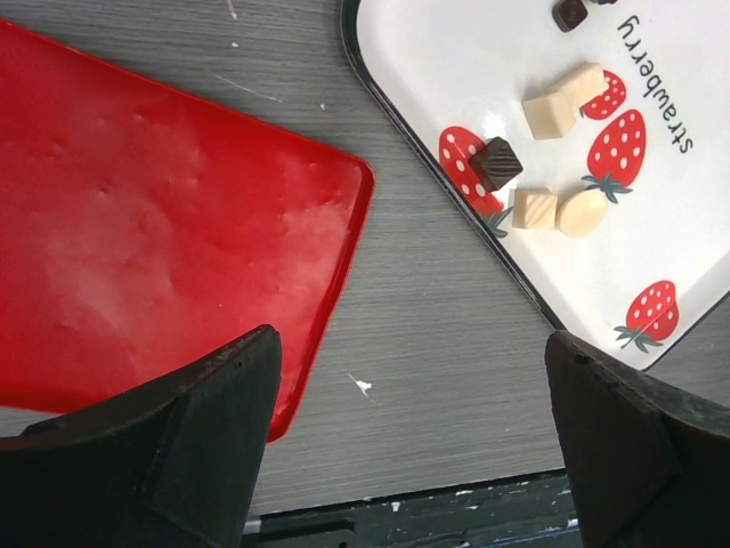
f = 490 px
[request] Is the pixel column number of the white tray @ column 723, row 67 lower than that of the image's centre column?
[reply] No
[request] In normalised coordinates running from -1 at the right edge to +1 at the left edge, is the white tray @ column 723, row 67's horizontal coordinate negative or positive?
[reply] Negative
[request] Pushing it toward the image centre, which direction does the red strawberry prints go: right or left?
[reply] Left
